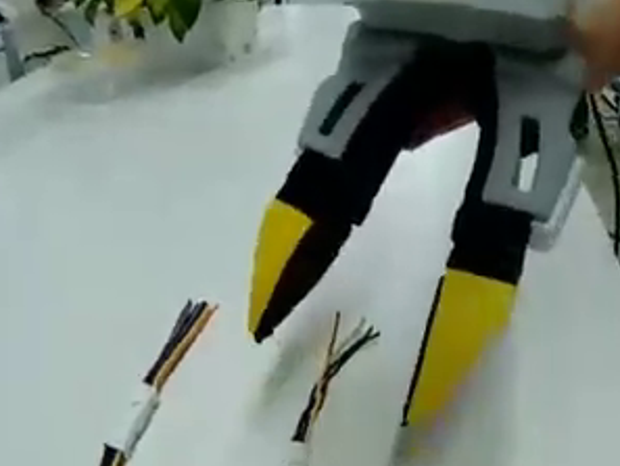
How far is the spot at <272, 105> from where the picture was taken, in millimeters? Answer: Approx. 502 mm
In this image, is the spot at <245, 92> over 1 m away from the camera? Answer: No
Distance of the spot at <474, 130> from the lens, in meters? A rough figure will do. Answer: Approx. 0.46 m
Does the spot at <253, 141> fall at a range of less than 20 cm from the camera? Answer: No
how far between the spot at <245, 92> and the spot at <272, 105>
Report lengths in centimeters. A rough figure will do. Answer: Approx. 7 cm
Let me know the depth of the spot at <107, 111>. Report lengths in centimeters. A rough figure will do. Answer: Approx. 54 cm
